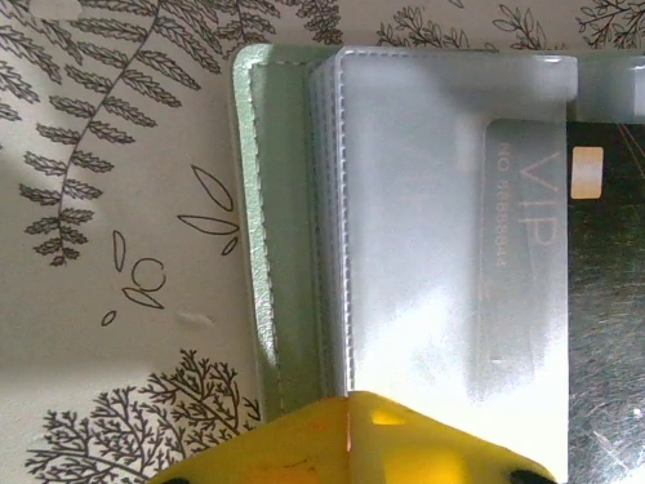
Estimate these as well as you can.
The picture puts the card holder at (x=439, y=183) at a depth of 9.3 cm.
The fern-printed table cover at (x=66, y=351) lies at a distance from the card holder at (x=439, y=183) of about 7.2 cm.
Along the camera's viewing axis, the fern-printed table cover at (x=66, y=351) is 8.6 cm out.
In camera coordinates, point (x=3, y=155) has a depth of 8.2 cm.
